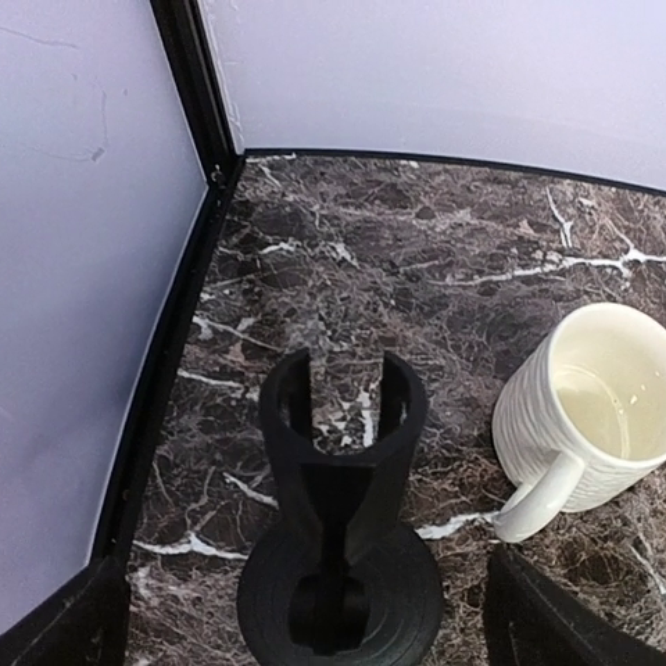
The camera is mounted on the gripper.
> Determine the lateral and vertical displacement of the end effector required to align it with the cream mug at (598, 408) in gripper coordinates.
194 millimeters to the right, 64 millimeters down
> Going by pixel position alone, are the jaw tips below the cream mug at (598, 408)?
Yes
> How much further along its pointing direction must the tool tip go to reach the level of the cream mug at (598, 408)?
Roughly 161 millimeters
